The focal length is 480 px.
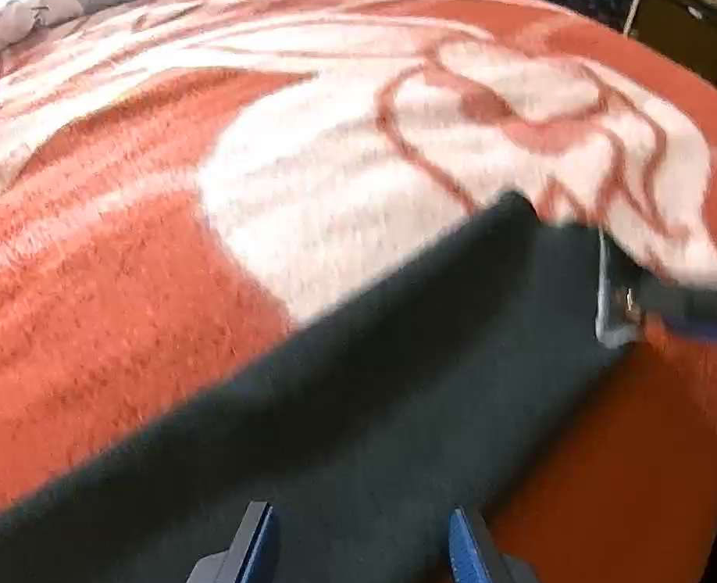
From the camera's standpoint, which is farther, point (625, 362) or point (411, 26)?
point (411, 26)

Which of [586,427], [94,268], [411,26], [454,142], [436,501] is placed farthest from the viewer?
[411,26]

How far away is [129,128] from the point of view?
1.225ft

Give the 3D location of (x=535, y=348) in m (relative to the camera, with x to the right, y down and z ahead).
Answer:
(0.078, 0.023, 0.201)

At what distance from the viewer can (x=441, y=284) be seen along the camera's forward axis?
8.21 inches

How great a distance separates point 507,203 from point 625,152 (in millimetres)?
210

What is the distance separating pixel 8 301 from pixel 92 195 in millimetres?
100

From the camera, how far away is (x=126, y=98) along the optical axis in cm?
41.5

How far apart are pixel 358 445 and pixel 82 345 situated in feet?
0.51

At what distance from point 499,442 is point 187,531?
0.402 ft

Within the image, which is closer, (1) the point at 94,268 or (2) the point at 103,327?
(2) the point at 103,327

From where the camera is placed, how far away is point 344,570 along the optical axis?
14.3 cm

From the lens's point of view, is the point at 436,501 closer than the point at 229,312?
Yes

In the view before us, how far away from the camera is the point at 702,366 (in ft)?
0.72

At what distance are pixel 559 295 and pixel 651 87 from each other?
0.48m

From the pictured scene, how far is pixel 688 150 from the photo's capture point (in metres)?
0.39

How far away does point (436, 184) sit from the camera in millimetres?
310

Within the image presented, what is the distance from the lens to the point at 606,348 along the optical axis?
20.3 centimetres

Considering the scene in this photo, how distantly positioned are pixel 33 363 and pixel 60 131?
276 mm

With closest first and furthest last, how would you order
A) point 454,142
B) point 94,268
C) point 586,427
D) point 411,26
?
point 586,427, point 94,268, point 454,142, point 411,26

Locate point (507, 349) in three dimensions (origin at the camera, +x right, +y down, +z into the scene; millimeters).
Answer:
(64, 24, 200)

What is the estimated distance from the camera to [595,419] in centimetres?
19.4

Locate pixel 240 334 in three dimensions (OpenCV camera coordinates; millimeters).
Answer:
(-57, 20, 226)
